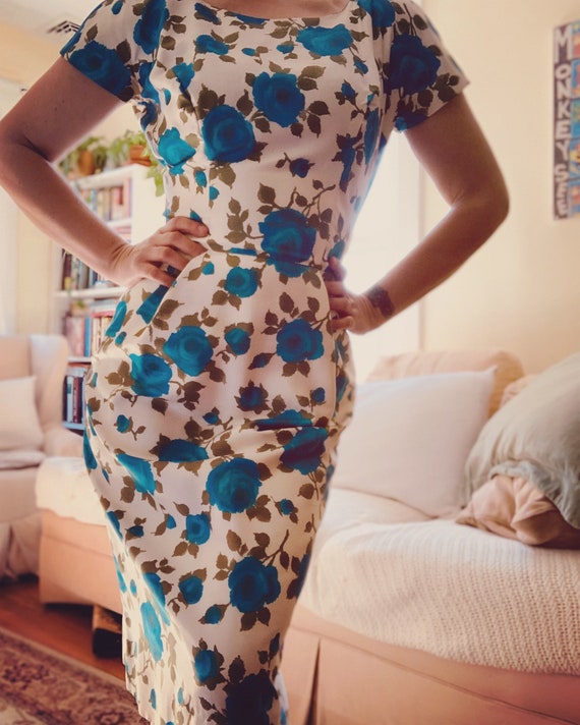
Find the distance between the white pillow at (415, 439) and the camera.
2.71 metres.
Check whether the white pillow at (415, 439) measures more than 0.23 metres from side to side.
Yep.
